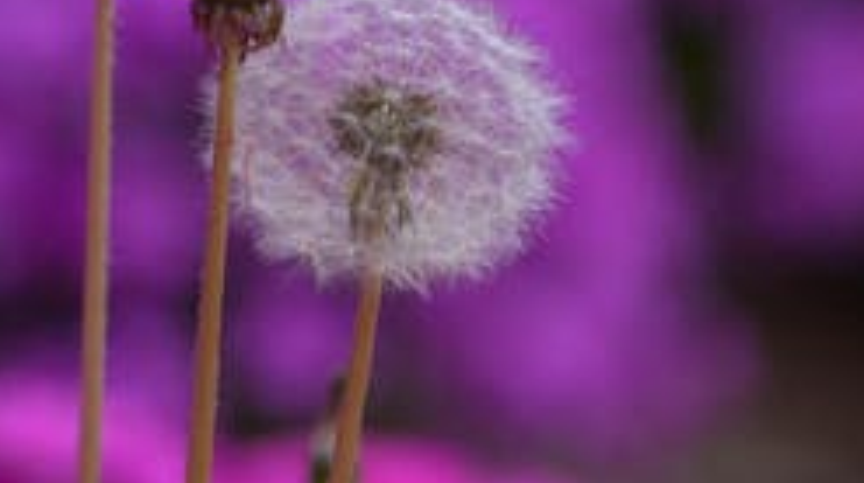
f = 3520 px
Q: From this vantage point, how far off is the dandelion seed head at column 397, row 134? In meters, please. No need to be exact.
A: The dandelion seed head at column 397, row 134 sits about 0.45 m away.
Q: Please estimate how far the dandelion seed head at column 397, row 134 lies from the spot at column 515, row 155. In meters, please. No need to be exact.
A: Close to 0.02 m.
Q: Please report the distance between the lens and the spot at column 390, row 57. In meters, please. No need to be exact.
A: 0.45 m from the camera.
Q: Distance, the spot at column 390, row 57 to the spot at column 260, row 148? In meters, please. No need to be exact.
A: I get 0.02 m.
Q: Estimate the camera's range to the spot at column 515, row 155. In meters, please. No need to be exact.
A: 0.46 m or so.
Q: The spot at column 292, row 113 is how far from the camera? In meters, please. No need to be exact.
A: It's about 0.45 m away.
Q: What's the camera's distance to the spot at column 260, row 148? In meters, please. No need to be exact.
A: Maybe 0.45 m.
